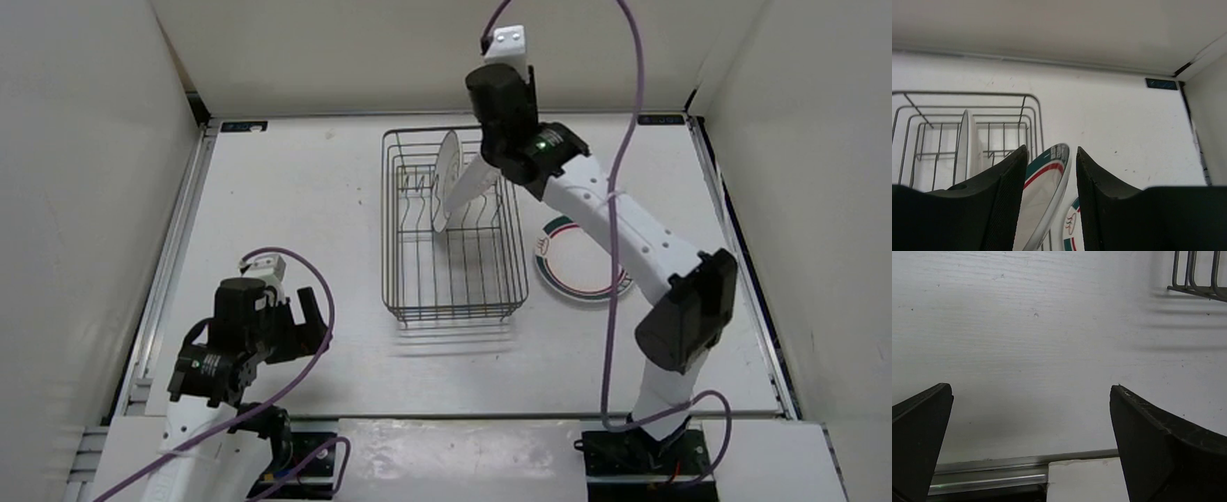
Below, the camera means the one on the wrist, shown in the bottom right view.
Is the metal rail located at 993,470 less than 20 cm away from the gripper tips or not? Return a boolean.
True
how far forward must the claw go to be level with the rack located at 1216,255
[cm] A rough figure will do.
17
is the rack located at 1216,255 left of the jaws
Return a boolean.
False
